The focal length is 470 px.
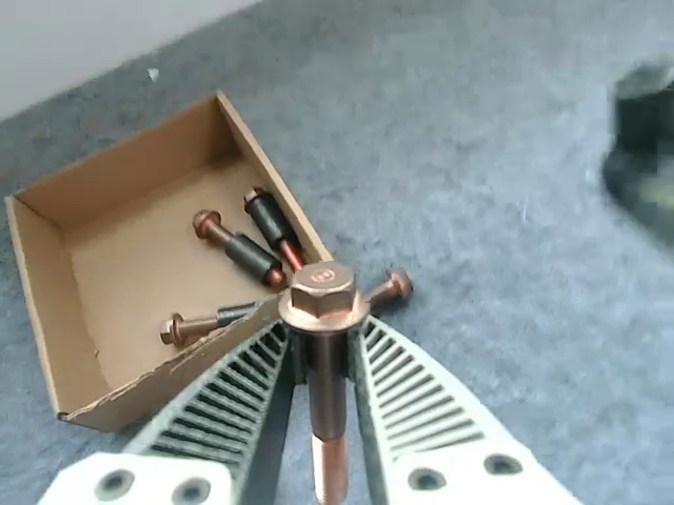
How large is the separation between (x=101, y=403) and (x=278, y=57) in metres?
0.294

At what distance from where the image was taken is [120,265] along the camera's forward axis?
32.0 cm

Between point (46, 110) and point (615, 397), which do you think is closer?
point (615, 397)

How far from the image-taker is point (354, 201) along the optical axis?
32.0 cm

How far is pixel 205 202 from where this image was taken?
33.4cm

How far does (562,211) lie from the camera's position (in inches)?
11.57

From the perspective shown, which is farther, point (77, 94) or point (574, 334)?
point (77, 94)

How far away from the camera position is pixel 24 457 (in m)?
0.269

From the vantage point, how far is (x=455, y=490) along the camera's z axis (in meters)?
0.071

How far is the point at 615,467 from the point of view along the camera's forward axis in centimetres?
22.7

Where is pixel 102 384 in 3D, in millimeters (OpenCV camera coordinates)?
(-136, 77, 276)

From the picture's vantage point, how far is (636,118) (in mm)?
140

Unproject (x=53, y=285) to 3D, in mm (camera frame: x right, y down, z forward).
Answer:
(-169, 20, 284)

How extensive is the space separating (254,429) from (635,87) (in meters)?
0.138

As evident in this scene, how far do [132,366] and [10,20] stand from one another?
27.7 cm

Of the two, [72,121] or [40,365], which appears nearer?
[40,365]

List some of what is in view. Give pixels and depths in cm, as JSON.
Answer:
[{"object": "copper bolt", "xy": [324, 300], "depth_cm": 11.4}]

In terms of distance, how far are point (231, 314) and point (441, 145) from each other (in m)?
0.182
